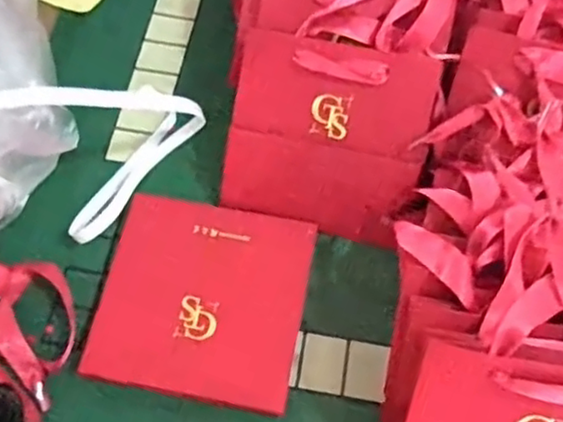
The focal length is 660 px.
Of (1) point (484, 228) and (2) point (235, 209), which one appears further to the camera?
(2) point (235, 209)

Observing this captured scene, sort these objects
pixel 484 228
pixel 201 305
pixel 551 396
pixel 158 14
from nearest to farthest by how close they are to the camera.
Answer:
pixel 551 396 → pixel 484 228 → pixel 201 305 → pixel 158 14

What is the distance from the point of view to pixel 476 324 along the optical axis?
1.243 feet

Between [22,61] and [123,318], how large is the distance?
0.184 metres

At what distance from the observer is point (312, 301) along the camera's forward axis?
1.614 feet

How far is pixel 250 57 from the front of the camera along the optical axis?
0.473 metres

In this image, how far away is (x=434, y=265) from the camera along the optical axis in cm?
40.2

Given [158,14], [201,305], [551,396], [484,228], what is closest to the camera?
[551,396]

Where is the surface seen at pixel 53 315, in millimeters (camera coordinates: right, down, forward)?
(-163, 75, 470)

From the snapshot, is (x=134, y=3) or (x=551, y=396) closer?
(x=551, y=396)

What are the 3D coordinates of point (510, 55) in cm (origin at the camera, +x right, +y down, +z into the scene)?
(16.0, -10.9, 46.9)

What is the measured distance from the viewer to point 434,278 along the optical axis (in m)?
0.400

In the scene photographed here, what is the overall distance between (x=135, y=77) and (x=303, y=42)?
168mm

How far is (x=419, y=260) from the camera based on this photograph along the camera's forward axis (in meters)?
0.409

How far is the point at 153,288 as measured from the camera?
466 millimetres

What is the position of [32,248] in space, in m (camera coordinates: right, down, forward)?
(-0.193, 0.029, 0.510)

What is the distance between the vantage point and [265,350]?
0.450 meters

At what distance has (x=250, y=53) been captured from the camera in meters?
0.473

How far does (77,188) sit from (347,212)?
0.700 feet

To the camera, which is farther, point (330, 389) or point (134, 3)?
point (134, 3)

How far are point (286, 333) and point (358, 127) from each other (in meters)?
0.155

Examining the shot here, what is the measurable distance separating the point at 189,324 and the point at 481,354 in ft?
0.637
